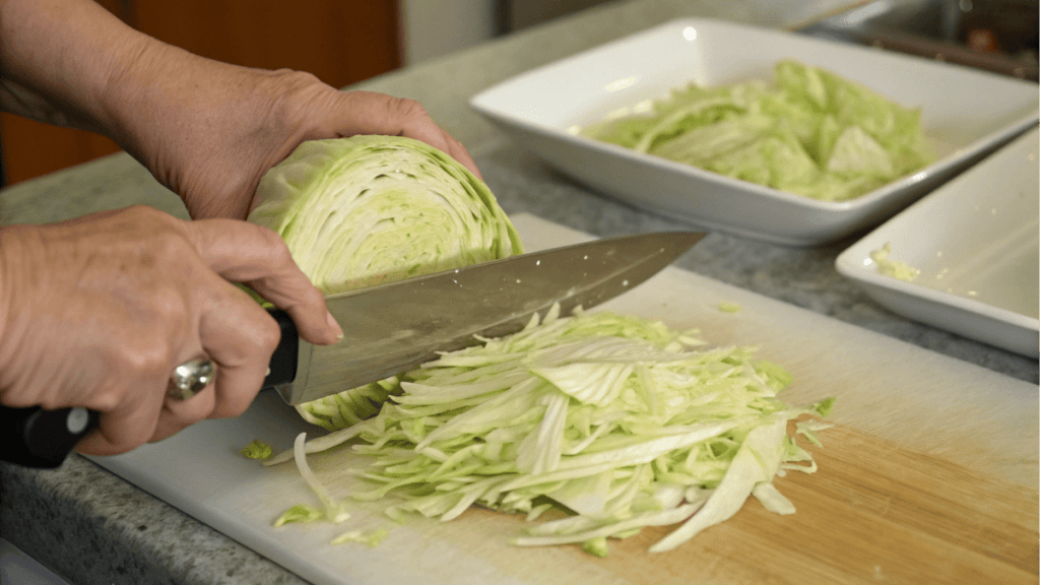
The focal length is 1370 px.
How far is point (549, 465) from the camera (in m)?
0.633
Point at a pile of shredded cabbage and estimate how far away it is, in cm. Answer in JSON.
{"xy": [581, 431], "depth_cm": 65.3}
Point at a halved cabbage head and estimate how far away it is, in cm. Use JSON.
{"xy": [378, 226], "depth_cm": 69.2}
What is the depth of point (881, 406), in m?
0.726
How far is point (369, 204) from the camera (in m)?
0.683
